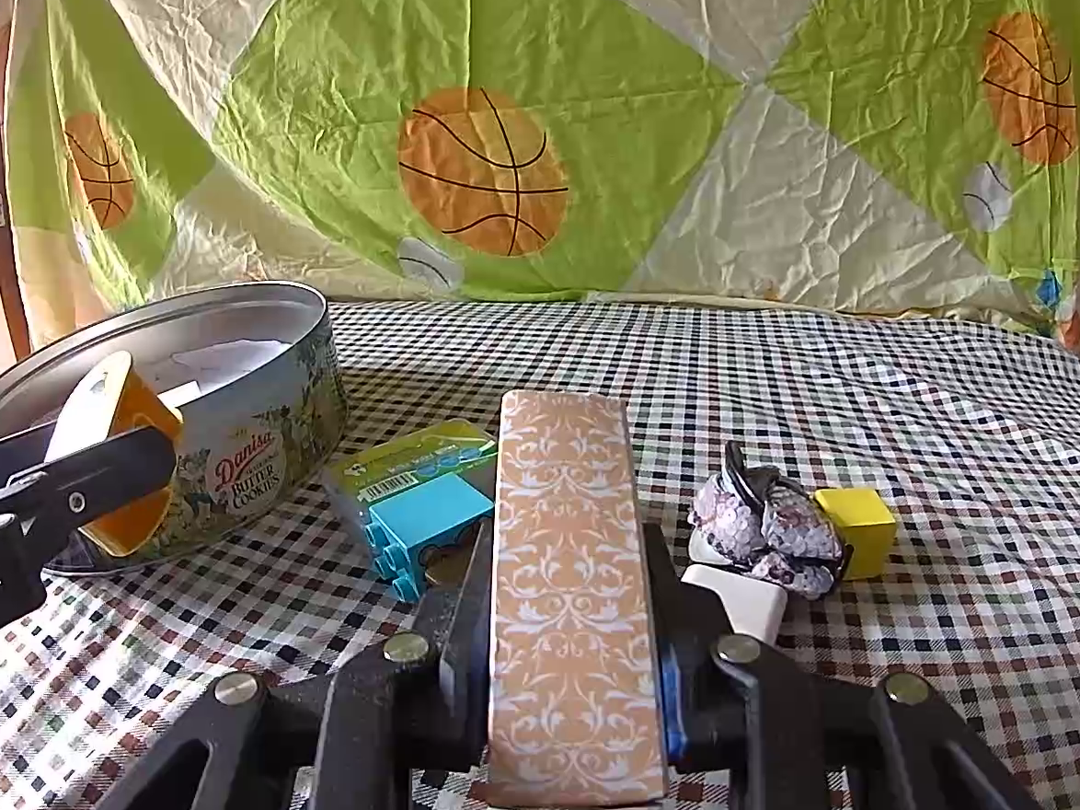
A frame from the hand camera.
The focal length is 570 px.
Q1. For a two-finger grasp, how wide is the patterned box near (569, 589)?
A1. I'd put it at 2.4 cm.

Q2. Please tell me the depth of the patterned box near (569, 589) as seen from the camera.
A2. Its depth is about 8.5 cm.

